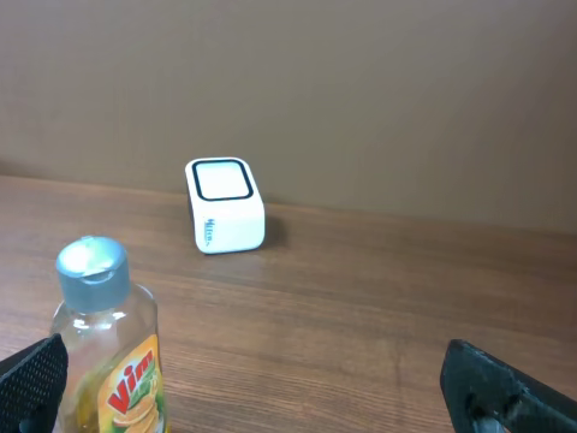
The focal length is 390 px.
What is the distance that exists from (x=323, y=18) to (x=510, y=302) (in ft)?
1.358

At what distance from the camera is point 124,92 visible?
58.9 cm

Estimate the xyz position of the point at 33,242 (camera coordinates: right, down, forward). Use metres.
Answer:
(-0.333, 0.034, 0.477)

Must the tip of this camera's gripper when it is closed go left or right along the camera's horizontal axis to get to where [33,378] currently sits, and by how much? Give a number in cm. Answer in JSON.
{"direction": "left", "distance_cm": 4.5}

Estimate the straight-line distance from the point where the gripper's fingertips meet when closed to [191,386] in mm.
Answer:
246

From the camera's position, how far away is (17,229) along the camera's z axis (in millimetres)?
505

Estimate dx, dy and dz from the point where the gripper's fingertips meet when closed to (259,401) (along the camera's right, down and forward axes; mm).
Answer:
(-15, 109, 207)

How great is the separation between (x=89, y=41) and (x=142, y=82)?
0.097 meters

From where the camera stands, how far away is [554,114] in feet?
1.798

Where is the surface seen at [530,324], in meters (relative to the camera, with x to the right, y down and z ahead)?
(0.247, 0.110, 0.420)

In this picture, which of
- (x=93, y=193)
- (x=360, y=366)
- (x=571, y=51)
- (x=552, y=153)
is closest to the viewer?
(x=360, y=366)

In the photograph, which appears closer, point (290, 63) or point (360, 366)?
point (360, 366)

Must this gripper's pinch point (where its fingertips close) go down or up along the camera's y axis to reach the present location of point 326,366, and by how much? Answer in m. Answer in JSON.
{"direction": "down", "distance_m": 0.095}

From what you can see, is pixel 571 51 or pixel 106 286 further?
pixel 571 51

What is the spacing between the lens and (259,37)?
537mm

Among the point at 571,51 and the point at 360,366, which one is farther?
the point at 571,51

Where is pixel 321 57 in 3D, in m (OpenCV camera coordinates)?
(0.044, -0.220, 0.541)

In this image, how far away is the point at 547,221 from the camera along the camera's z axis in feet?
2.026

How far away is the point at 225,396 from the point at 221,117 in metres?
0.416

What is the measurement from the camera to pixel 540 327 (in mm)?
415

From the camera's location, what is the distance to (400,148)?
58.8cm

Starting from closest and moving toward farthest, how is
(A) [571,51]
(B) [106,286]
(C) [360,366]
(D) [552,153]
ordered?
1. (B) [106,286]
2. (C) [360,366]
3. (A) [571,51]
4. (D) [552,153]

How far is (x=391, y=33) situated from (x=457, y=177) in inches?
9.03

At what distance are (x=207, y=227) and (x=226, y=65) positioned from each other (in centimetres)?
24.8

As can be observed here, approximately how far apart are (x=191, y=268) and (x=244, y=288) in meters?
0.072

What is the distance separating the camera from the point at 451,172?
0.597 meters

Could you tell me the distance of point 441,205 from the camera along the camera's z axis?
2.041 feet
